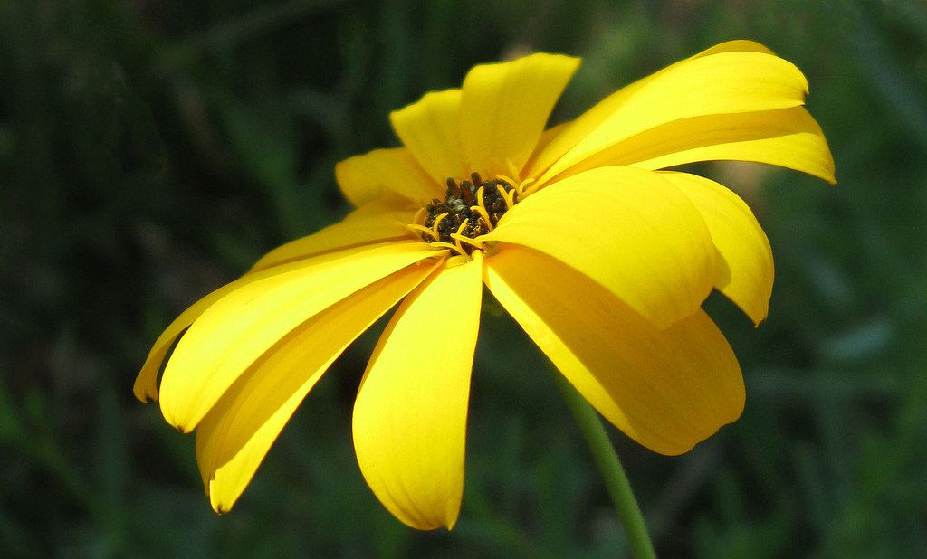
Operator: distance camera the shadowed petal at column 726, row 144
A) 19.0 cm
B) 11.7 cm
Robot: B
Operator: distance camera the yellow daisy-like bloom
A) 7.7 cm
B) 5.0 cm
C) 18.1 cm
D) 11.8 cm
Robot: D
Operator: distance camera the spot at column 548, row 474
A) 17.3 cm
B) 9.2 cm
Robot: A
Operator: distance camera the spot at column 259, row 421
A) 5.0 cm
B) 11.5 cm
C) 7.6 cm
Robot: B
Operator: distance camera the spot at column 448, row 125
A) 14.4 cm
B) 8.1 cm
Robot: A
